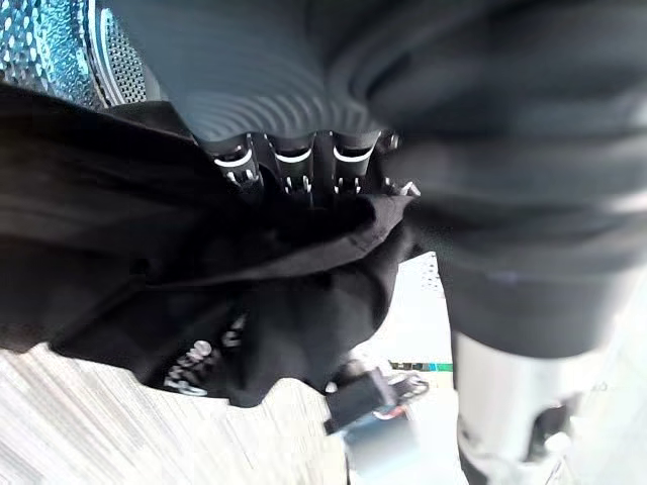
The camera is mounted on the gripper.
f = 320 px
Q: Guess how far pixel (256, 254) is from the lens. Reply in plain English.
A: From the lens, pixel (256, 254) is about 0.162 m away.
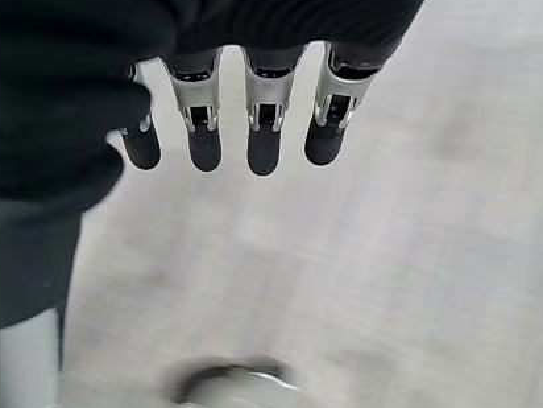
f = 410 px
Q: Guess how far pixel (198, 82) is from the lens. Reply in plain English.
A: From the lens, pixel (198, 82) is about 0.137 m away.
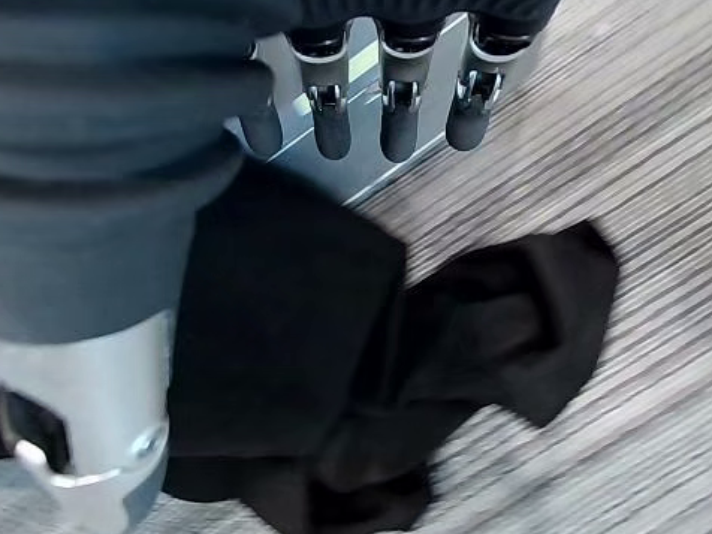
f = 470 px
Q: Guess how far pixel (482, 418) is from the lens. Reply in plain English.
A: From the lens, pixel (482, 418) is about 0.268 m away.
